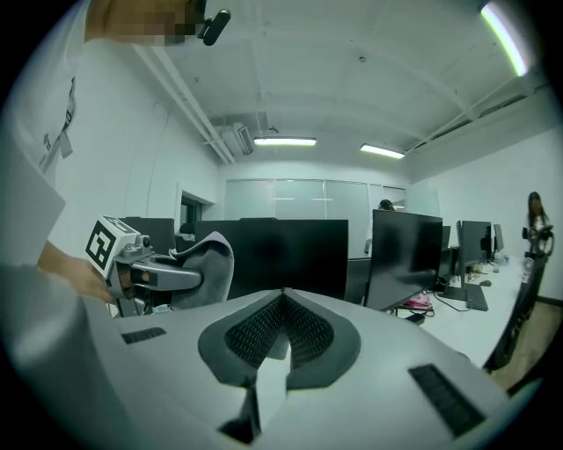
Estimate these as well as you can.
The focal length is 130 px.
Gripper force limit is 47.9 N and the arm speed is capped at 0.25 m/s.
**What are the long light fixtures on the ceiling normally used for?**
They are used to light up the room.

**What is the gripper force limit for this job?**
The gripper force limit is 47.9 N.

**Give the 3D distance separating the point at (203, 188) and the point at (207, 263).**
Roughly 2.85 m

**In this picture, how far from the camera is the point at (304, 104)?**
Roughly 1.99 m

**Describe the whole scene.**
This is an office with white walls, a white ceiling and lit ceiling lights, seen through a fisheye lens. Several dark monitors stand on desks, and a person at the left is near a gripper that carries a black-and-white square marker. The camera's own gripper fills the bottom of the view.

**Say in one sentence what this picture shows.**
A wide-angle view of a bright office with computer monitors on desks, seen past a gripper's jaws, with another hand-held gripper at the left.

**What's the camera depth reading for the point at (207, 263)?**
Roughly 0.18 m

